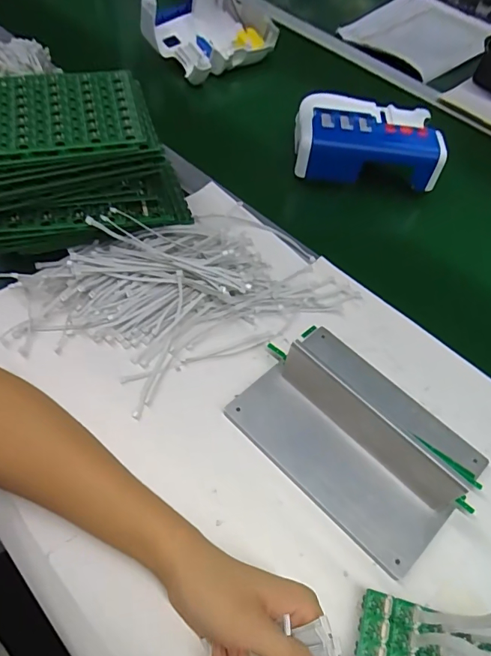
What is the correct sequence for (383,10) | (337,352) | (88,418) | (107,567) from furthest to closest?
(383,10), (337,352), (88,418), (107,567)

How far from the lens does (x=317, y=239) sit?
26.06 inches

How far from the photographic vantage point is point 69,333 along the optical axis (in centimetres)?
42.6

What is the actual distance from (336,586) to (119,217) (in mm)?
402

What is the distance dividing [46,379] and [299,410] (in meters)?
0.240

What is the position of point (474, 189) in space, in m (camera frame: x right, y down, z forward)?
(0.392, -0.223, 0.764)

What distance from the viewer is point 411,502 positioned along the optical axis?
32.7cm

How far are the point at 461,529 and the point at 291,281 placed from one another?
0.962 feet

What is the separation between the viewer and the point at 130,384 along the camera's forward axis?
393mm

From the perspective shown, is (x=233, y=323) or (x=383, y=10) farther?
(x=383, y=10)

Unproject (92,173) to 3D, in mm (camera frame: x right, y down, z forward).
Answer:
(-151, -145, 445)

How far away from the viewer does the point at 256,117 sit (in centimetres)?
79.9

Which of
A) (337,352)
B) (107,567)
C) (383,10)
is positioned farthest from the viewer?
(383,10)

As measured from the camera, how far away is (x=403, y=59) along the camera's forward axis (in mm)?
766

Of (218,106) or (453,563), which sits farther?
(218,106)

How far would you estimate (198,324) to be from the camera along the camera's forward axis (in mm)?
439

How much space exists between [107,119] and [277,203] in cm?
24.0

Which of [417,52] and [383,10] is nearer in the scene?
[417,52]

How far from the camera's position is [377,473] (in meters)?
0.340

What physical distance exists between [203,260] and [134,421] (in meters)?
0.187

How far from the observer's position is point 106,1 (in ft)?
3.056

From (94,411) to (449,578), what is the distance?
1.083 feet

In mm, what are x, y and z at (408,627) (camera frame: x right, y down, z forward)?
(118, 218, 268)
